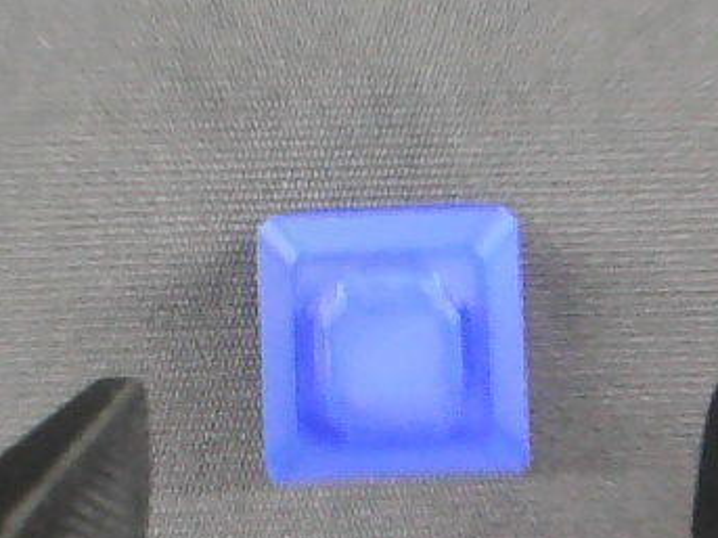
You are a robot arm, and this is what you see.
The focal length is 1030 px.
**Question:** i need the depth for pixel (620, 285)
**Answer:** 24.9 centimetres

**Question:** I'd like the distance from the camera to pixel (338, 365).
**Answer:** 17.0 centimetres

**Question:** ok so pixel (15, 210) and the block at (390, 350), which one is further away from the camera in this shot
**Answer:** Pixel (15, 210)

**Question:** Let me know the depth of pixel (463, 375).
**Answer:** 17.3 centimetres

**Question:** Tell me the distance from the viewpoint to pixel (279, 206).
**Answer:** 25.1 centimetres

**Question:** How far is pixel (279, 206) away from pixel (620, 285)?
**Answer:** 8.5 centimetres

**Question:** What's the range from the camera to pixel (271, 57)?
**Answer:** 24.9 centimetres

